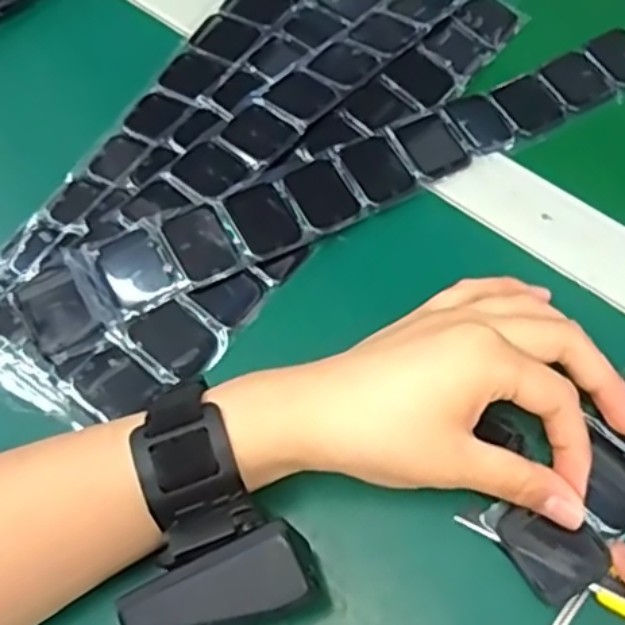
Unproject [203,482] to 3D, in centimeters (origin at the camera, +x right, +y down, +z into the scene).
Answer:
(-4.0, 6.2, 29.4)

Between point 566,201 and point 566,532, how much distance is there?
16.9 cm

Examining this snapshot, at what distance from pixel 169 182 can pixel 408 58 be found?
0.15 m

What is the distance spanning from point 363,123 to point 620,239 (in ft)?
0.48

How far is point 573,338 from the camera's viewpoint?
319 millimetres

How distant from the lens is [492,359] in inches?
11.64

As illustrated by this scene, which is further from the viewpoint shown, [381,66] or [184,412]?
[381,66]

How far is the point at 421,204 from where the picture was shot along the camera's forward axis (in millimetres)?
397

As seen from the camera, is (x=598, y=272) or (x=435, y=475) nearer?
(x=435, y=475)

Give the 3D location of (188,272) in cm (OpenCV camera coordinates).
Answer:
(-5.9, -2.0, 37.9)

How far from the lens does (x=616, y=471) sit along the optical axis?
1.079 ft

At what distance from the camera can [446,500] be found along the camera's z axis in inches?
12.73

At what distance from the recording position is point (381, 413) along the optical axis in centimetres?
29.8

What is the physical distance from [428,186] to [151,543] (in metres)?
0.21

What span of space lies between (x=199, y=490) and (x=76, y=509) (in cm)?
4.5

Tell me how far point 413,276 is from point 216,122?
0.448 ft

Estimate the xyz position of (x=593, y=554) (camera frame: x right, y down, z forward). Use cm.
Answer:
(11.1, 9.6, 30.5)

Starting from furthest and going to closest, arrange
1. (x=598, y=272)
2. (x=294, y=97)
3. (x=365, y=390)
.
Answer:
1. (x=294, y=97)
2. (x=598, y=272)
3. (x=365, y=390)

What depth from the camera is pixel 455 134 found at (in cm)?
40.9

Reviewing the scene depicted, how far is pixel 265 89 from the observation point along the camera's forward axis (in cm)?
42.7

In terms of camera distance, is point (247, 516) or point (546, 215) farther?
point (546, 215)

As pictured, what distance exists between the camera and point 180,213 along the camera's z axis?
1.268 feet

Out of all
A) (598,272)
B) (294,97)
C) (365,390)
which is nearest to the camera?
(365,390)
